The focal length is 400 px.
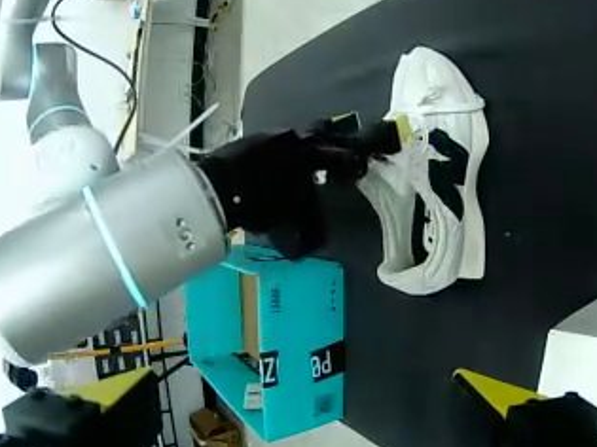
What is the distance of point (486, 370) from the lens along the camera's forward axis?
16.33 inches

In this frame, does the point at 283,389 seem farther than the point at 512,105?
Yes

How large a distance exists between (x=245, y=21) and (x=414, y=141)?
2805 millimetres

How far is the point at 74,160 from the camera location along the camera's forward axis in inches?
10.84

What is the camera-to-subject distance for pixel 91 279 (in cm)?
22.5

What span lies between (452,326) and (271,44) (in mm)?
2371

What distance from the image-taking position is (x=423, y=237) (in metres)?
0.449

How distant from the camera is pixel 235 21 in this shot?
114.16 inches

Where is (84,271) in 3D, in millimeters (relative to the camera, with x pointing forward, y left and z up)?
(223, 134, -30)

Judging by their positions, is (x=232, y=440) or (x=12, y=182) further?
(x=232, y=440)

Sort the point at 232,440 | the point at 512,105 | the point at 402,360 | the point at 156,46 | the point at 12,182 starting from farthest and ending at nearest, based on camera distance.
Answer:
the point at 156,46 → the point at 232,440 → the point at 12,182 → the point at 402,360 → the point at 512,105

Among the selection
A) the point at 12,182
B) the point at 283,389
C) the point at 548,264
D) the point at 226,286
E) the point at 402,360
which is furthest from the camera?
the point at 12,182

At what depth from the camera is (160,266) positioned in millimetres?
251

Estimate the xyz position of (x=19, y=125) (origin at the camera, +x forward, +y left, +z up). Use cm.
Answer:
(255.9, 223.0, 79.4)

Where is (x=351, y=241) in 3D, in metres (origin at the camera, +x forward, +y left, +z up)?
(0.627, -0.084, -0.028)

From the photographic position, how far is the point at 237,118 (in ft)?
9.407

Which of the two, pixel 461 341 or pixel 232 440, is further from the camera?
pixel 232 440

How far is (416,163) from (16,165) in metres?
3.217

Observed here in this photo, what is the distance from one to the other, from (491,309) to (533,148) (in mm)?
186

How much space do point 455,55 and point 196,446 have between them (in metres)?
3.889

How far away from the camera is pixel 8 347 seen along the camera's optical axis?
203 millimetres

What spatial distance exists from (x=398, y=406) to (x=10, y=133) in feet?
10.824

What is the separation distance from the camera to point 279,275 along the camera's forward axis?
1.895 ft
